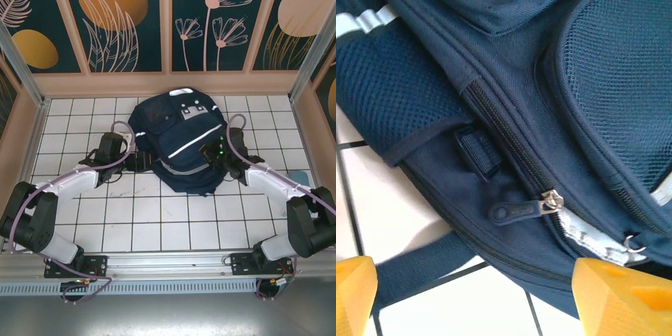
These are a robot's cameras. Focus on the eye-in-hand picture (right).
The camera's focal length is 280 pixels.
In the gripper's own coordinates, how far up or down is the zip at (504,137) from its approach axis? (in meters) Format: JSON Count down as positive. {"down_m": -0.025}
side-to-side offset of the zip at (504,137) from fingertips
(in meters) Format: JSON Positive means right. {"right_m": 0.015}
Please estimate how far the zip at (504,137) lies ahead of the gripper tips along its pointing axis. (in meters) Format: JSON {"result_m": 0.064}
